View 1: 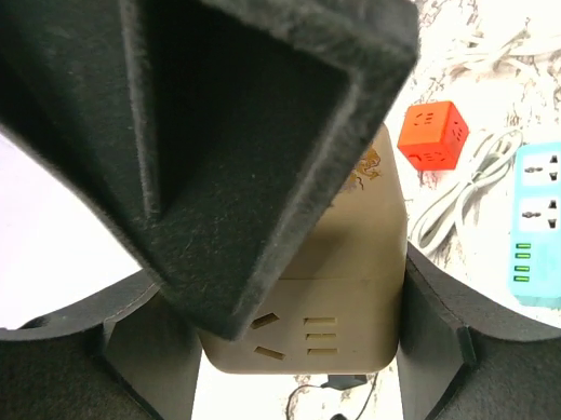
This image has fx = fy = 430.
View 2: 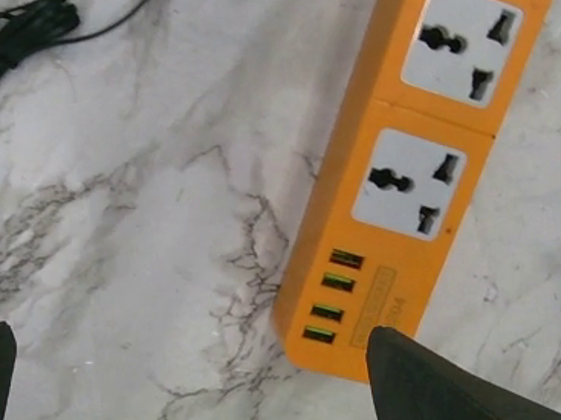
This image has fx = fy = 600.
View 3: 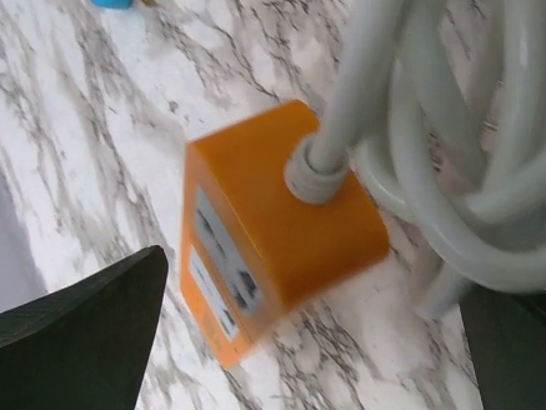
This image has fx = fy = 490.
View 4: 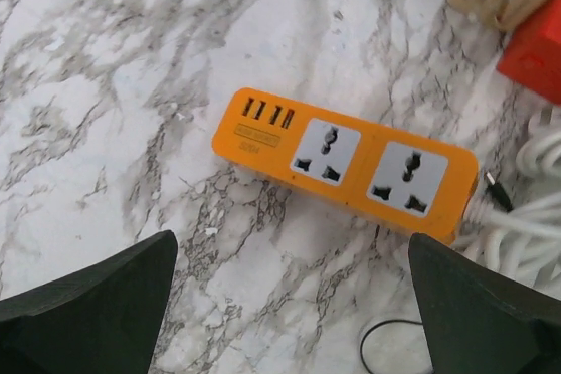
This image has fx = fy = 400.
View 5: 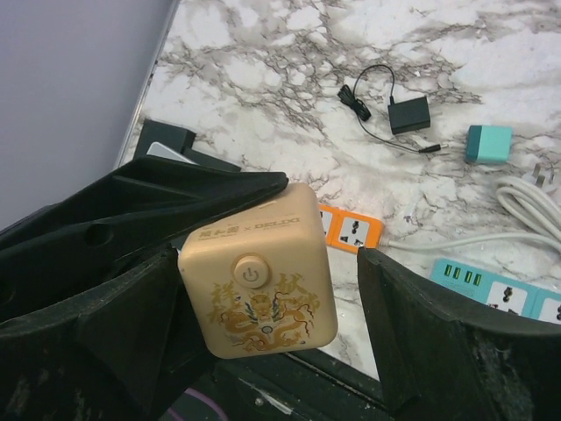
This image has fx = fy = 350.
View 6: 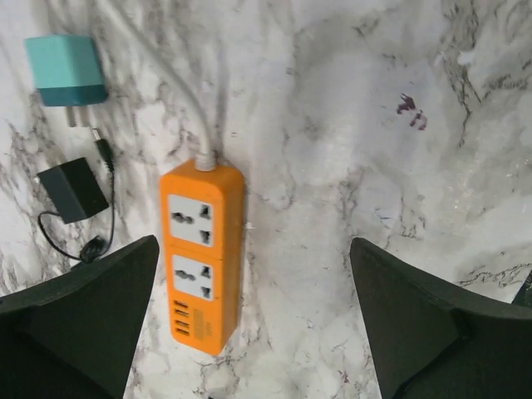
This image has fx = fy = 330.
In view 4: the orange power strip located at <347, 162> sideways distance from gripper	right by 0.028m
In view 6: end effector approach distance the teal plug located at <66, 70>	0.124m
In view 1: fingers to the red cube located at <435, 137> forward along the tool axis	0.269m
